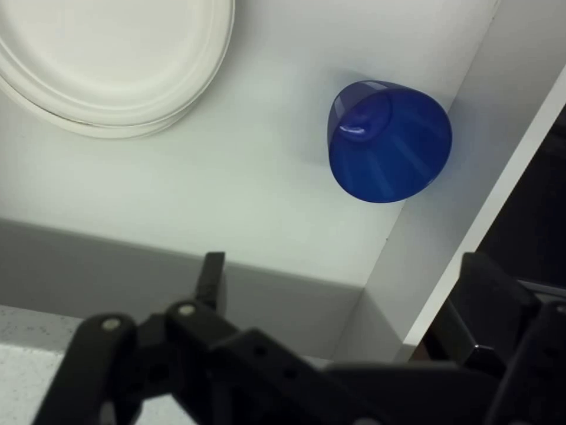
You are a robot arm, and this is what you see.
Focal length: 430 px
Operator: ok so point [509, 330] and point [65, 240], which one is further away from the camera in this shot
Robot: Point [65, 240].
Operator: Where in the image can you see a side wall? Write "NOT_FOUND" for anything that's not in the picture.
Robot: [484, 148]
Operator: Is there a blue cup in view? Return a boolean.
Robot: True
